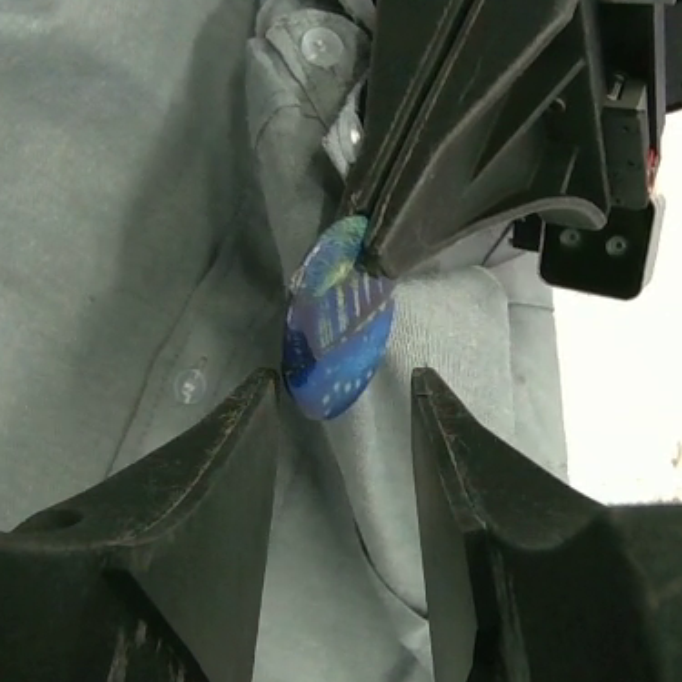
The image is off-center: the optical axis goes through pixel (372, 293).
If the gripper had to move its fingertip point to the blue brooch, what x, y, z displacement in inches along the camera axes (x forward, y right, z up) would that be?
(-0.2, 0.0, 0.6)
